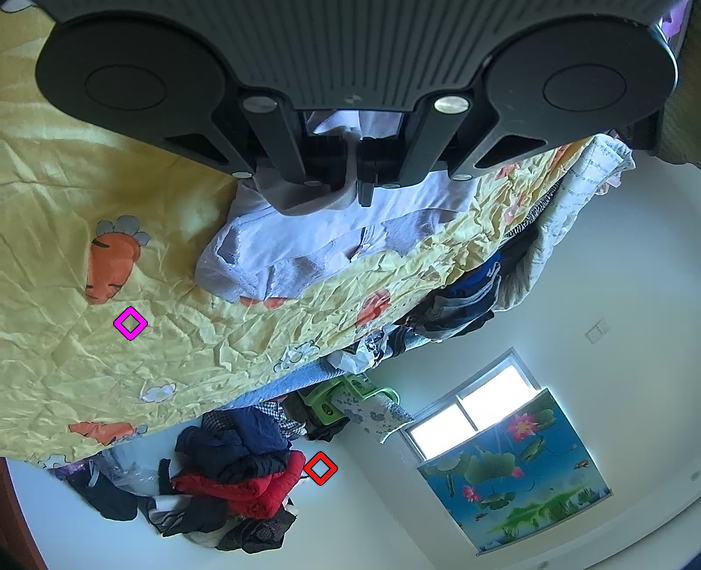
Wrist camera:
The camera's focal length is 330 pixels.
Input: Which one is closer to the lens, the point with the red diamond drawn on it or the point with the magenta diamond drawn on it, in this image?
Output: The point with the magenta diamond drawn on it, it seems.
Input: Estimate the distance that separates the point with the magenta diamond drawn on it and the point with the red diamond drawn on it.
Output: Just about 244.3 cm.
